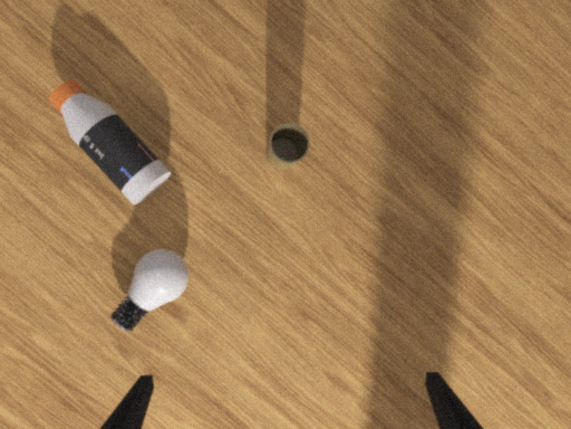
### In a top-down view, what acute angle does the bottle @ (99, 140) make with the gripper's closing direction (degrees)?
48°

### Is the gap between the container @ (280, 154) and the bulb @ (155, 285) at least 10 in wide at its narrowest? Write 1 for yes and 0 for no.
0

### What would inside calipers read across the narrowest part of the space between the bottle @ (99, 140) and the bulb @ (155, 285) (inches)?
2 in

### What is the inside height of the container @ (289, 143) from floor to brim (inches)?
2 in

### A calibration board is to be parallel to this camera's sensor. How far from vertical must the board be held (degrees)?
83°

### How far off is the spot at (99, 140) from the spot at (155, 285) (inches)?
5 in

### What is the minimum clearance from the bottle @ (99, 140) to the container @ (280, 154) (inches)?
4 in

